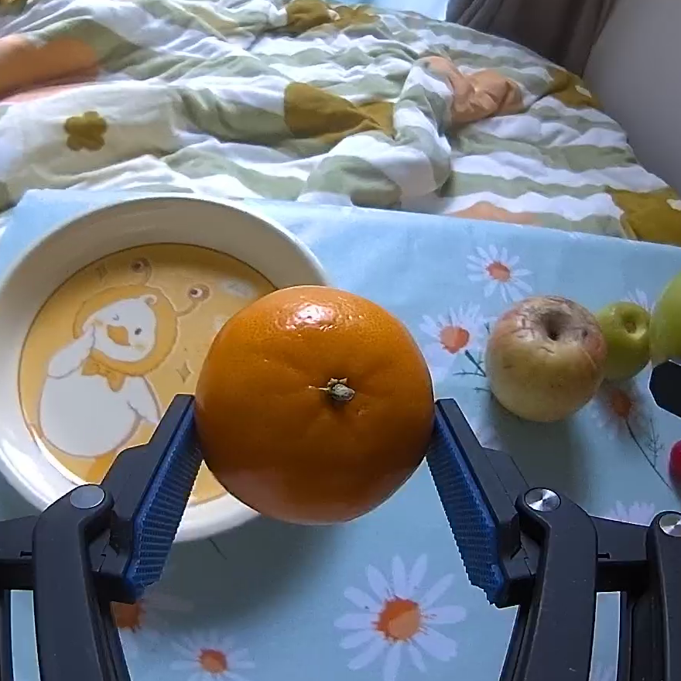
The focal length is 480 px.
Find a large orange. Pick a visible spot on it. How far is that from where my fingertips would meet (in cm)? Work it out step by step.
Where the fingertips would meet: pixel (315, 408), depth ≈ 13.1 cm
Large orange: pixel (313, 391), depth ≈ 9.1 cm
Forward = object depth - fingertip depth = 9.1 - 13.1 = -4.0 cm
Right of the fingertips ≈ 0.0 cm
Down from the fingertips ≈ -1.4 cm
Distance = √(forward² + right² + down²) = √((-4.0)² + 0.0² + (-1.4)²) = 4.2 cm
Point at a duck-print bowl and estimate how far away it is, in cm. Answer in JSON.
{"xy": [102, 325], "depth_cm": 25.2}
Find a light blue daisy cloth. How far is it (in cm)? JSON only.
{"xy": [313, 671], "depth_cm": 16.4}
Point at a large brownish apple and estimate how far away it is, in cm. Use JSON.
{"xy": [545, 346], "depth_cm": 22.5}
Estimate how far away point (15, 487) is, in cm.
16.3
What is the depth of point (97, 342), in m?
0.24
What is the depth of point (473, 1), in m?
1.19
